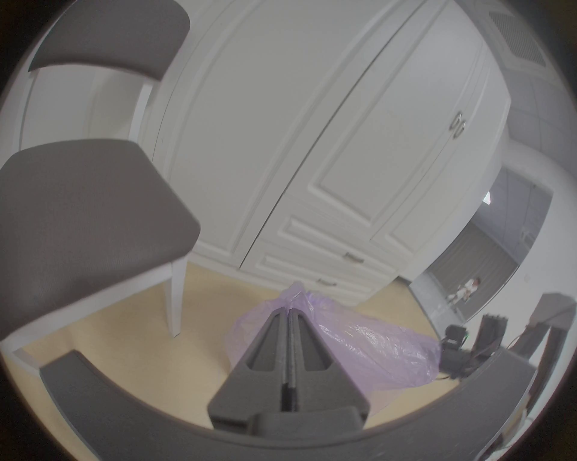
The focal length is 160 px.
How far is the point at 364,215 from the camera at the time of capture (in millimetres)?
518

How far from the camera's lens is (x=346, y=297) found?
2.729ft

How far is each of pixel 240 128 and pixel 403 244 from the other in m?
0.788

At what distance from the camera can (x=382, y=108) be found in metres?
0.318

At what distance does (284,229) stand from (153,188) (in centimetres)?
39.2

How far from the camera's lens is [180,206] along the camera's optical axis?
189 millimetres

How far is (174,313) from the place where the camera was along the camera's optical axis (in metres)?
0.271

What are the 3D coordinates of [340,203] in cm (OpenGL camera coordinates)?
(16.9, 9.0, -48.4)

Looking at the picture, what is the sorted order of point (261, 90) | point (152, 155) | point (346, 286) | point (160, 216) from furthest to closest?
point (346, 286)
point (152, 155)
point (261, 90)
point (160, 216)

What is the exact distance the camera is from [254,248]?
0.559 metres

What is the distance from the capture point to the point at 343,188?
0.454 m

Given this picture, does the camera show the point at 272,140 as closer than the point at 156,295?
Yes

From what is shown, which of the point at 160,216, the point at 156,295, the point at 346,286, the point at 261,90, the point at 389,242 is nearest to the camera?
the point at 160,216

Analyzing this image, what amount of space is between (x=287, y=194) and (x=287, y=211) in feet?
0.187

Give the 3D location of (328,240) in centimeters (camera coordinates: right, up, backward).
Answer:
(14.8, -3.5, -56.6)

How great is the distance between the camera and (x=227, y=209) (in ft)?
1.514

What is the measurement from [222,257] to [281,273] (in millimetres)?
253

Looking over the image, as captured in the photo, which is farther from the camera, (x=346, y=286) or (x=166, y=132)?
(x=346, y=286)

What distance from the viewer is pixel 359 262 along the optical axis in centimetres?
64.2

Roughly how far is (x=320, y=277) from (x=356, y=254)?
0.633 feet

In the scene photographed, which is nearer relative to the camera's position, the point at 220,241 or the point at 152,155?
the point at 152,155

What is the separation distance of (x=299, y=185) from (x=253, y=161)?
0.143 metres

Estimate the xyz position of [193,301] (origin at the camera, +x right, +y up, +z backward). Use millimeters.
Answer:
(-342, -253, -477)
